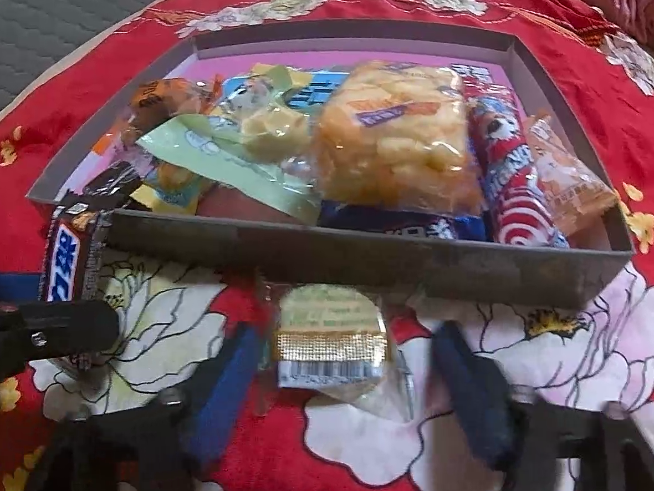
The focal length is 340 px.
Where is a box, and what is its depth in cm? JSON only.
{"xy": [408, 259], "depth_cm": 10.8}
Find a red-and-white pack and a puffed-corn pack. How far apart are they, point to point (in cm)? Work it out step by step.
Red-and-white pack: at (513, 184), depth ≈ 11.8 cm
Puffed-corn pack: at (397, 134), depth ≈ 9.5 cm
Offset across the image ≈ 5.0 cm
Depth offset = 11.8 - 9.5 = 2.3 cm
Total distance = √(offset across the image² + depth offset²) = √(5.0² + 2.3²) = 5.5 cm
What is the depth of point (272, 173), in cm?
15.0
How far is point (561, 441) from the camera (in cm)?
5.5
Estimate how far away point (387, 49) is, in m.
0.255
